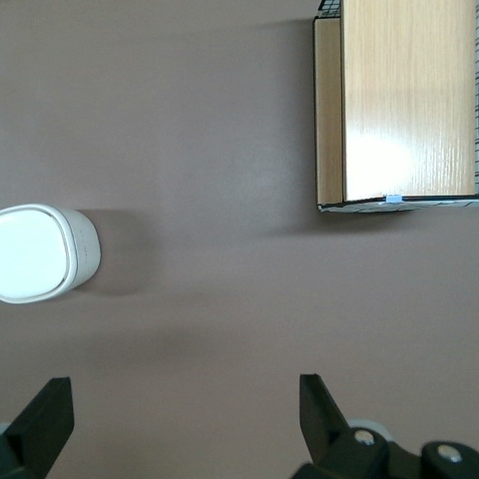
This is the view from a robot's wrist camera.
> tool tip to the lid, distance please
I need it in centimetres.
43.4
